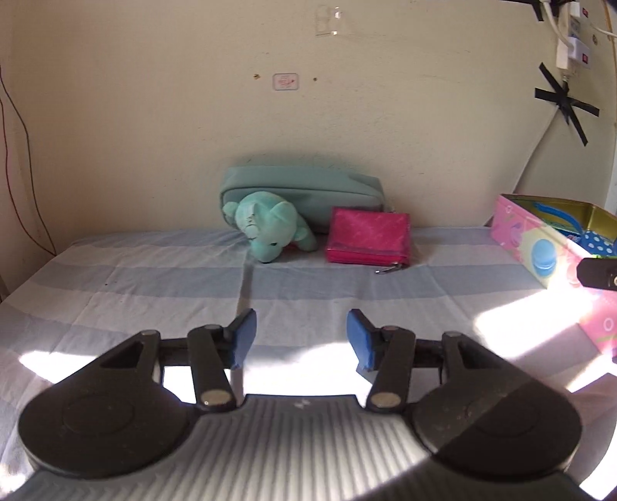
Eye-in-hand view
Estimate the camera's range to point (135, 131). 0.339m
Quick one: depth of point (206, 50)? 0.287m
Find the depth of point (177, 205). 0.399m
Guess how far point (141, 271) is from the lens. 0.307m
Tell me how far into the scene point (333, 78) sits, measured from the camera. 0.310m
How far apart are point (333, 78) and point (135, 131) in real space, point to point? 0.283m
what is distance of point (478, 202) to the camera 0.387m
